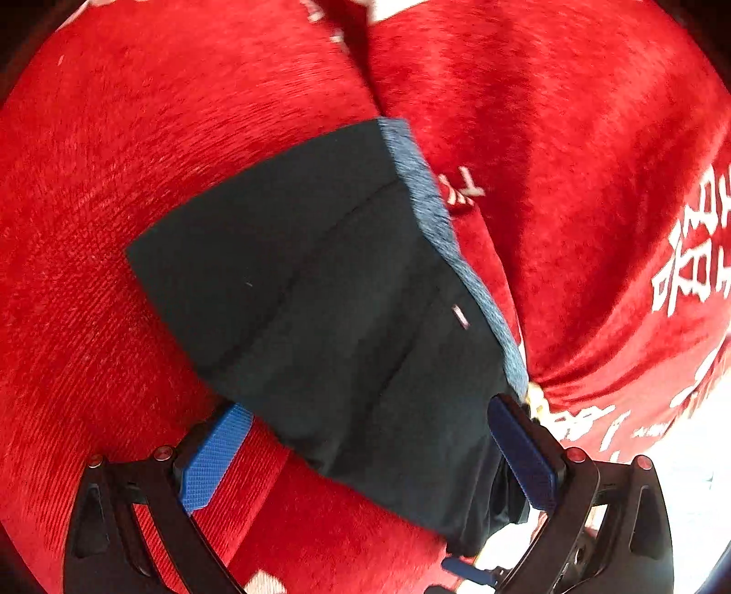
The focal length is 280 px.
**Estimate how far from the lens point (x=421, y=91) is.**
approx. 16.2 centimeters

**Could you estimate how far point (x=327, y=78) is from the camera?**
approx. 12.6 centimeters

**Which of these is closer to the viewer: point (x=565, y=355) or point (x=572, y=157)?**
point (x=572, y=157)

**Is the camera more than 4.8 centimeters away from point (x=154, y=167)? Return a boolean.**
true

**Quick check: how far is point (x=565, y=355) from point (x=154, y=167)?**
approx. 44.2 centimeters

**What depth does the camera see point (x=516, y=97) at?**
approx. 14.9 centimeters

**I'd like the distance from the camera to point (x=486, y=82).**
approx. 14.8 centimeters

